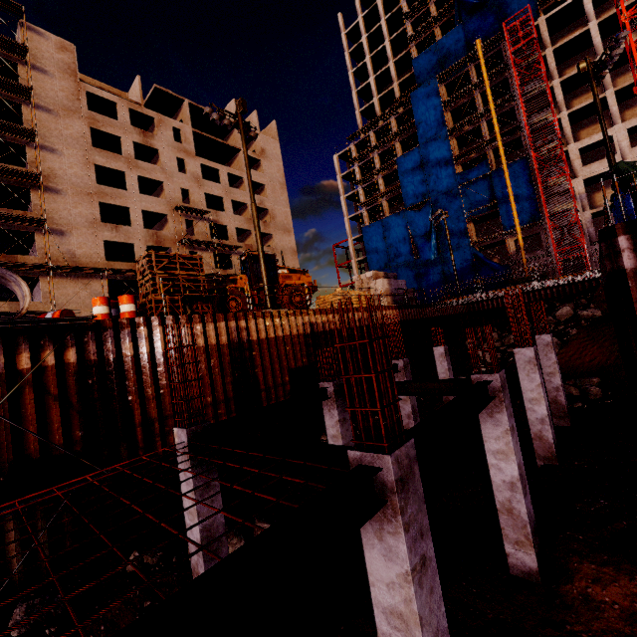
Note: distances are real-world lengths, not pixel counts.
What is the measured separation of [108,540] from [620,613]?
890 centimetres

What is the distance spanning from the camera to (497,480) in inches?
293

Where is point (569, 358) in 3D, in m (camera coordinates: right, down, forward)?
(17.78, 2.85, 22.53)

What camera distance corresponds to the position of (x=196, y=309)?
44.1 feet

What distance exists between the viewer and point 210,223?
140 ft

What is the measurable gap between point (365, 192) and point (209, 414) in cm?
5449

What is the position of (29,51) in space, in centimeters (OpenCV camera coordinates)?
(-2715, -2509, 2991)

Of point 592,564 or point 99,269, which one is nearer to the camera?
point 592,564

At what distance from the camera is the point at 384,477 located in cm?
362

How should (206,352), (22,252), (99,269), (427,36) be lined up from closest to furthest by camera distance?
1. (206,352)
2. (99,269)
3. (22,252)
4. (427,36)

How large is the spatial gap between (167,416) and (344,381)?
916 centimetres

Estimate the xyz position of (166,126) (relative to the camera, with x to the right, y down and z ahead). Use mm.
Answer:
(-18571, -23442, 38969)

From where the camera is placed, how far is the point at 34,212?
2812 cm

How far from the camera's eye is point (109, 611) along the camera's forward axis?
6852mm

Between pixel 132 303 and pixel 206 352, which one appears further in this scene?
pixel 206 352

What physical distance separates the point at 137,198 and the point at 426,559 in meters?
40.9

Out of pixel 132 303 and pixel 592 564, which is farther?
pixel 132 303

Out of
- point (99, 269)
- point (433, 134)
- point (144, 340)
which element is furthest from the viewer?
point (433, 134)

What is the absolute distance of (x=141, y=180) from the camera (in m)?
37.4

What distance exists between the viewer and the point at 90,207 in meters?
31.4

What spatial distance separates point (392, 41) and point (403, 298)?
54948 millimetres

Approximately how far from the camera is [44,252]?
2816 centimetres

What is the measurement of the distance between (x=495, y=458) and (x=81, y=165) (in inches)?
1610
